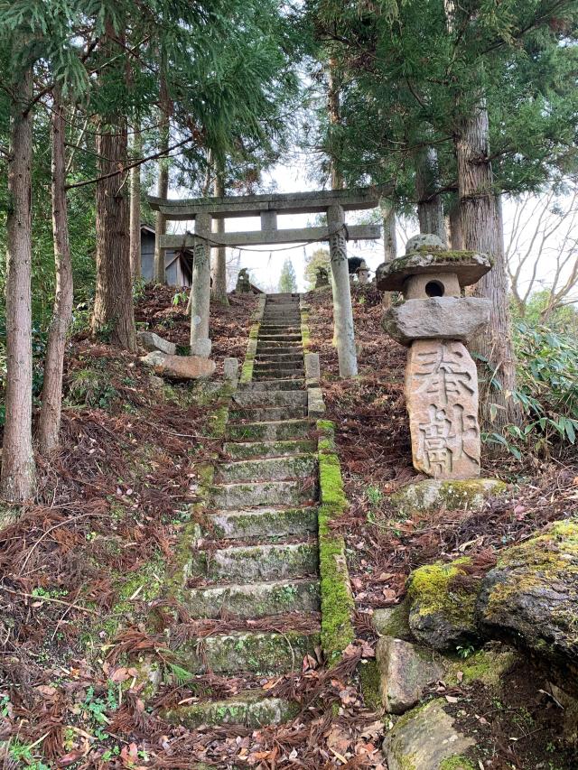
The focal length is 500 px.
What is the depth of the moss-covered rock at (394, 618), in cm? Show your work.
Edge pixels: (371, 621), (408, 621)
Actual size ≈ 25.1 cm
Size in the image = 408 − 371 = 37 px
Distance = focal length × actual size / size in the image = 500 × 25.1 / 37 = 339.2 cm
